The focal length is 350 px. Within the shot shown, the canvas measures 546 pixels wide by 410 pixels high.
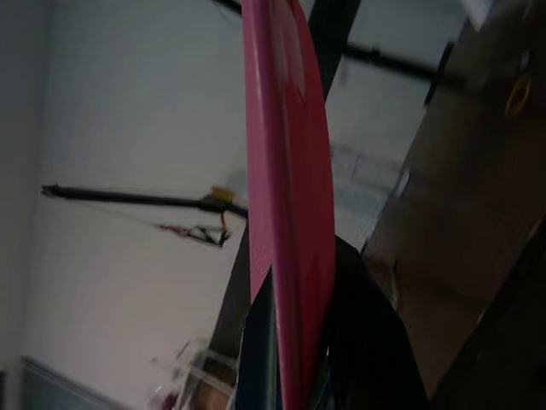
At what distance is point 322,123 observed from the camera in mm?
92

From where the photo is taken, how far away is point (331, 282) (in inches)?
2.88
